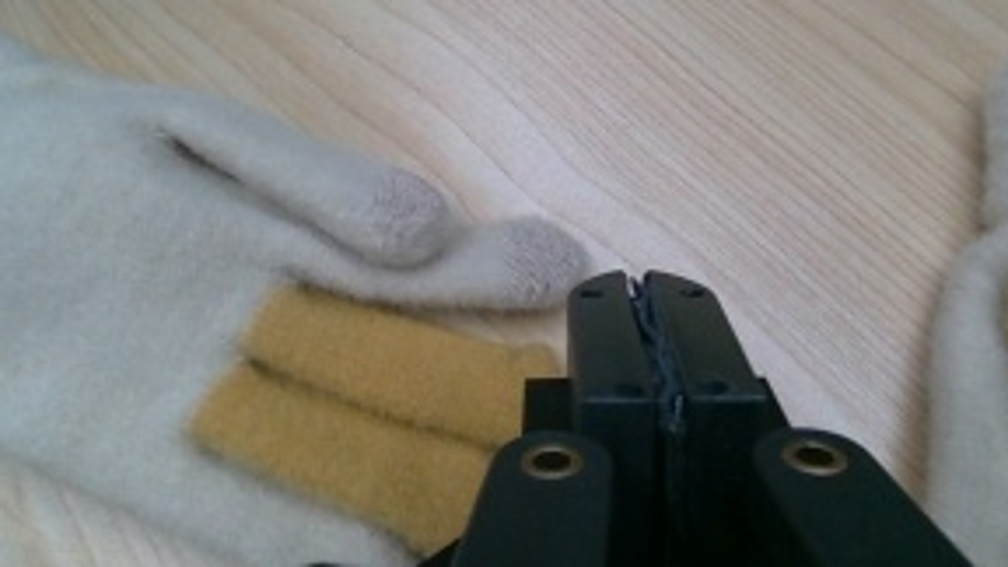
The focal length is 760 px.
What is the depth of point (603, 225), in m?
0.18
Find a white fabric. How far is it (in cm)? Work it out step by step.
Location: (78, 215)
Endpoints: (77, 483), (221, 104)
Span in pixels = √((221 - 77)² + (483 - 104)²) = 405 px
Physical span ≈ 8.0 cm
Depth = focal length × physical span / span in pixels = 760 × 8.0 / 405 = 15.0 cm
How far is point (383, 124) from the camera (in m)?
0.19
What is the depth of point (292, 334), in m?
0.15
